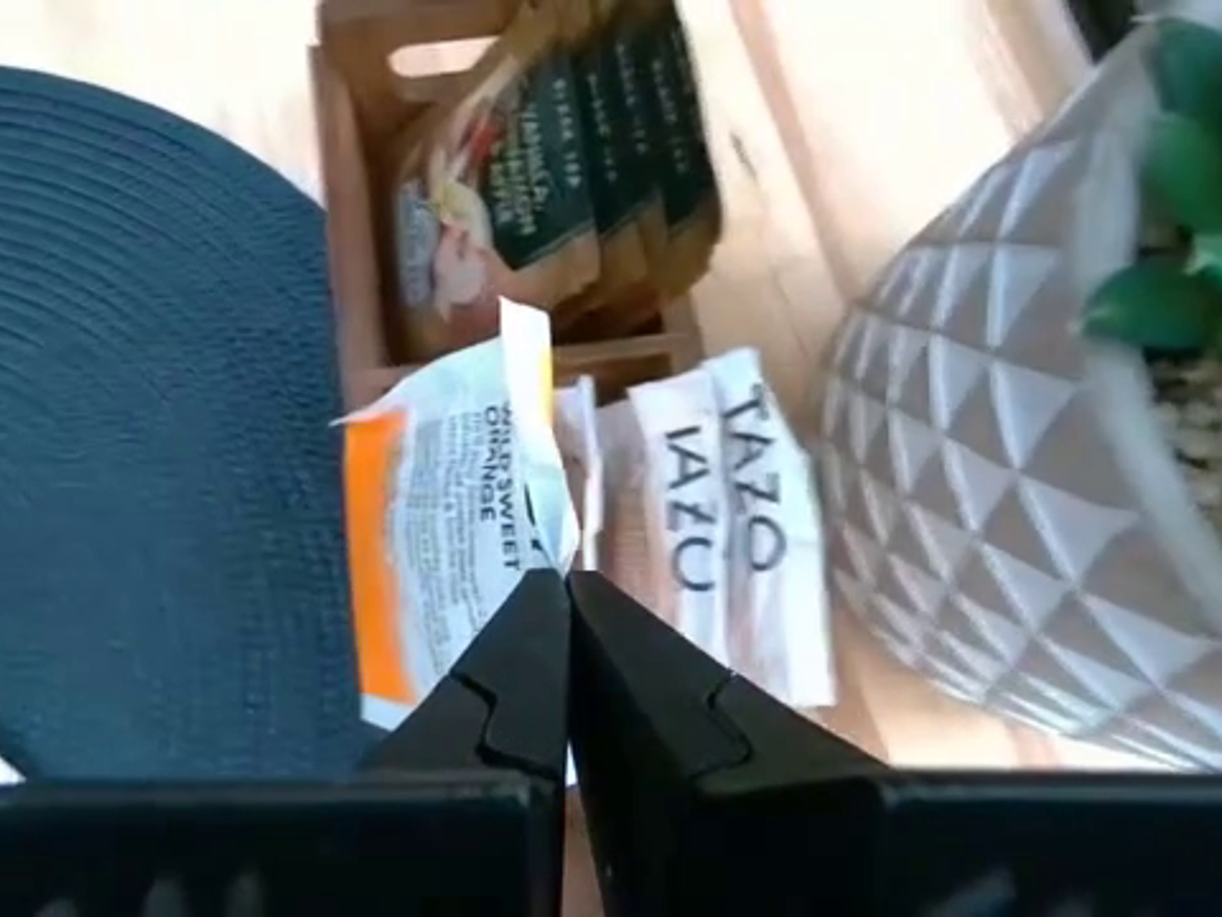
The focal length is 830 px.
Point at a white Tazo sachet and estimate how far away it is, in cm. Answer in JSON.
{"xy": [777, 576], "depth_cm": 14.4}
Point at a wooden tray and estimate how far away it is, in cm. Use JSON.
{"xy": [370, 100], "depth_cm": 19.7}
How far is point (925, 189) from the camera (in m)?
0.234
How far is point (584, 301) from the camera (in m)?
0.168
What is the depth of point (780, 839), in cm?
4.5
